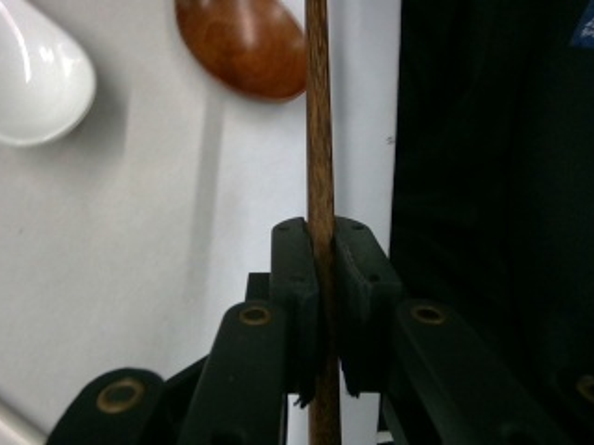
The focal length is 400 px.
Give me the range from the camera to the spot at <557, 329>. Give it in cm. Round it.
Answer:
Roughly 19cm.
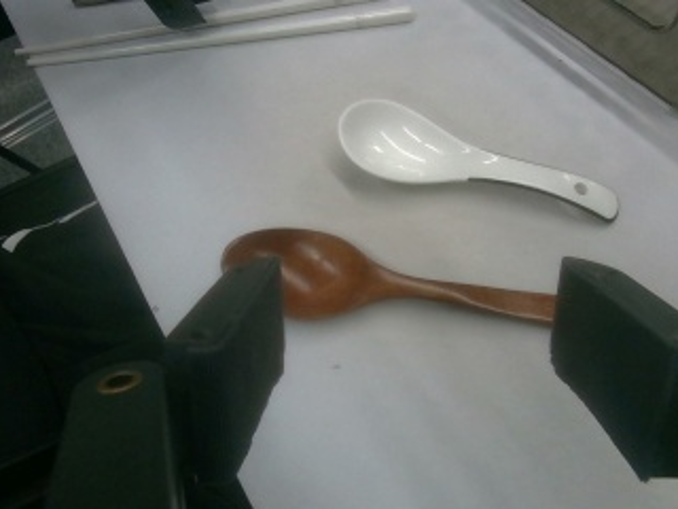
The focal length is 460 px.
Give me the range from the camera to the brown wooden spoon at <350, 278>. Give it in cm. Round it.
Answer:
Roughly 20cm.
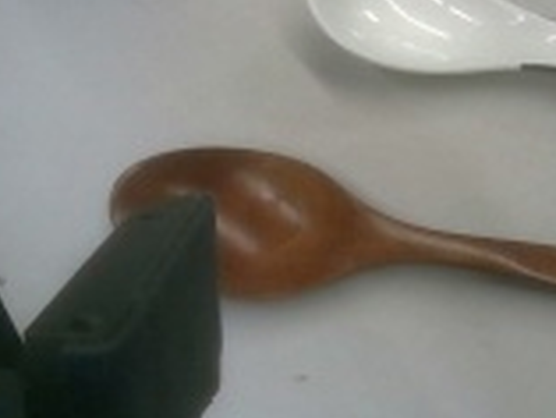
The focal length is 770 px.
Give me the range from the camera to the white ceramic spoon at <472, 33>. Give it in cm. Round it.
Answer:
Roughly 21cm.
